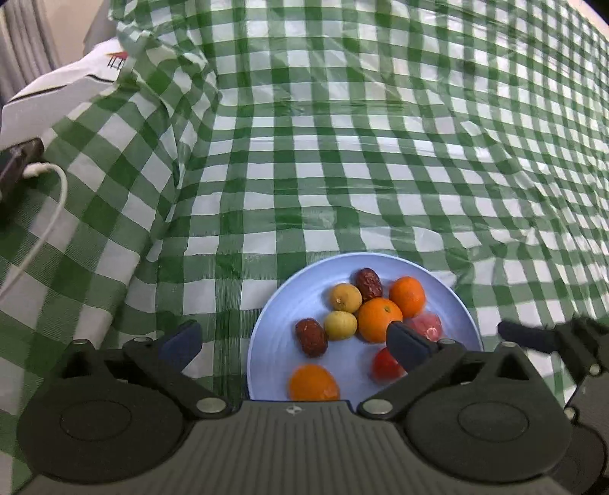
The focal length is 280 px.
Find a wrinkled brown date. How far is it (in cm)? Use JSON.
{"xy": [311, 337], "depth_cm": 21.3}
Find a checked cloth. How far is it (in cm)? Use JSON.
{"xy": [259, 139], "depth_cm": 38.3}
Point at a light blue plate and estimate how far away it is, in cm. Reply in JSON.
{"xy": [273, 355], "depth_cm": 21.0}
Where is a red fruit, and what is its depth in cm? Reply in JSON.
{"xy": [385, 368], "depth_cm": 19.3}
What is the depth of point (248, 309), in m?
0.240
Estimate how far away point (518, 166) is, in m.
0.357
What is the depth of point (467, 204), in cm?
32.7
